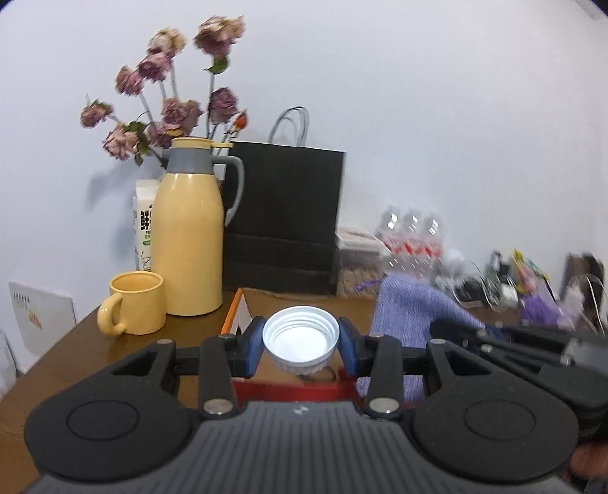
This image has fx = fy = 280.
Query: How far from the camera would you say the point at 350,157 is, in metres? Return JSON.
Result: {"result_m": 0.676}
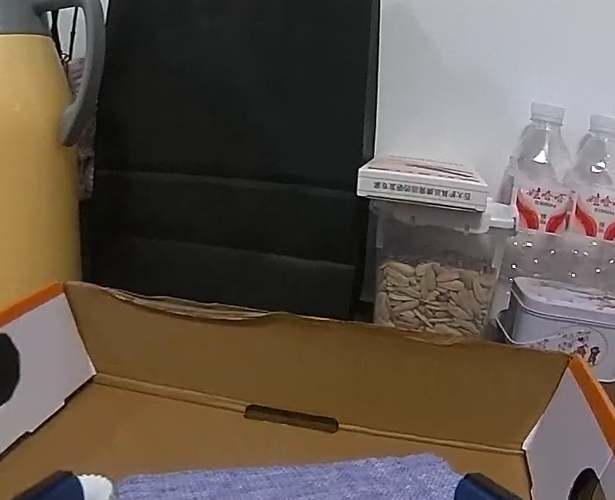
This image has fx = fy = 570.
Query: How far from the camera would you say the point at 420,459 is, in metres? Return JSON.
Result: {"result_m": 0.238}
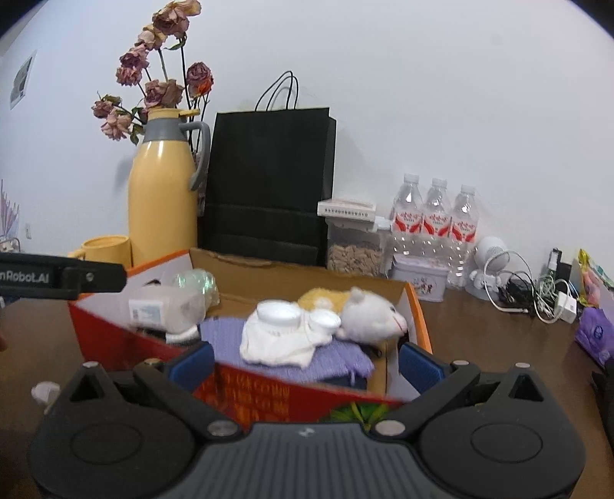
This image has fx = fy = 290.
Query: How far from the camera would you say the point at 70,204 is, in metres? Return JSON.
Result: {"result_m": 0.828}
